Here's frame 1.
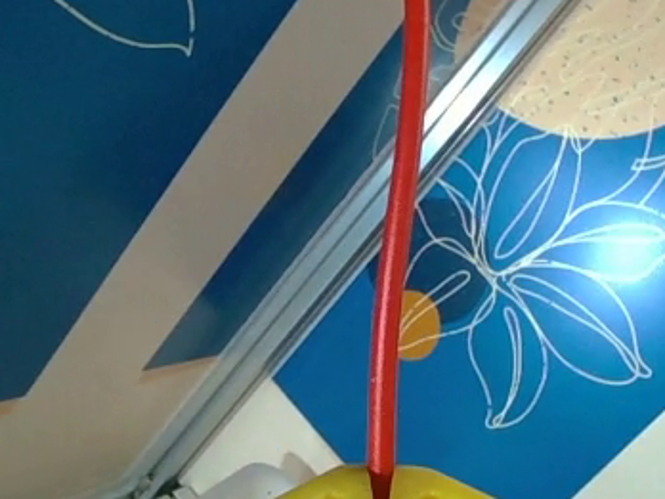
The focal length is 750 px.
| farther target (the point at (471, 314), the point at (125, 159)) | The point at (471, 314) |
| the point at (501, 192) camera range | 600 mm |
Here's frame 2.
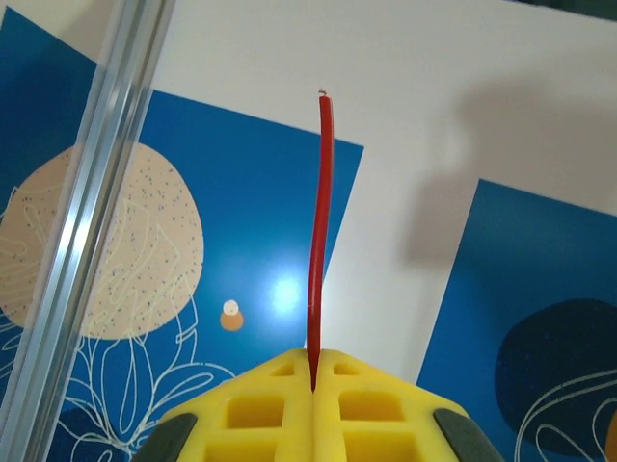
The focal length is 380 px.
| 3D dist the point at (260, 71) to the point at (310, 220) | 175 mm |
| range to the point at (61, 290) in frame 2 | 411 mm |
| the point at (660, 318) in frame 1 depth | 545 mm |
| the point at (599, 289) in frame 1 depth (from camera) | 565 mm |
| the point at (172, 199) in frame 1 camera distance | 449 mm |
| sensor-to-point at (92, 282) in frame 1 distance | 453 mm |
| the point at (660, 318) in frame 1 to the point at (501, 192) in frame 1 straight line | 154 mm |
